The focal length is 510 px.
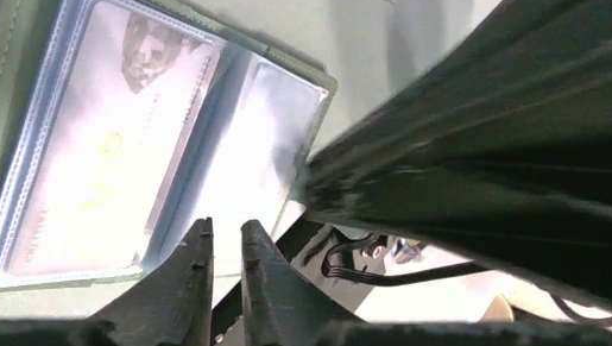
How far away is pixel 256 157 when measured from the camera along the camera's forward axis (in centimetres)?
21.7

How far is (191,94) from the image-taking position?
17.5cm

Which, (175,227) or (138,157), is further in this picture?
(175,227)

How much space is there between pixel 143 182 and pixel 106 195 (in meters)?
0.015

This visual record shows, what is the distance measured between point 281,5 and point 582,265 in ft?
0.464

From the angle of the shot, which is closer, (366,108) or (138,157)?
(138,157)

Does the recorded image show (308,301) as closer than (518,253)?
Yes

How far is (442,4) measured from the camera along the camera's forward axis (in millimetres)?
315

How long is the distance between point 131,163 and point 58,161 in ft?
0.088

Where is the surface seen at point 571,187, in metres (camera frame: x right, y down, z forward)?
(0.048, 0.003, 0.102)

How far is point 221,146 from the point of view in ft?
0.641

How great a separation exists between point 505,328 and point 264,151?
0.616ft

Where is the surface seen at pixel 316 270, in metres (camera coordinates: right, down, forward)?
(0.005, 0.060, 0.319)

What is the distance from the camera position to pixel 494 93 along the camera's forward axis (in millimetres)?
93

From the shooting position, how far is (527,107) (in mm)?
91

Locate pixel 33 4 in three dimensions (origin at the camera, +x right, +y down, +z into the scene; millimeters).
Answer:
(-72, -45, 126)

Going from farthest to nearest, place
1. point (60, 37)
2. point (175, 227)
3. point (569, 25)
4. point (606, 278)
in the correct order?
point (175, 227) → point (60, 37) → point (606, 278) → point (569, 25)

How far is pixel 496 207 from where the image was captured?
111mm

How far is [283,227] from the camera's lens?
0.887 ft

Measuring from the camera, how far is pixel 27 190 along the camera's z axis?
139mm

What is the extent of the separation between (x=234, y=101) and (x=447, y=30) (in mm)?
194

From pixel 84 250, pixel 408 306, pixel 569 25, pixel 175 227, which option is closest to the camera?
pixel 569 25
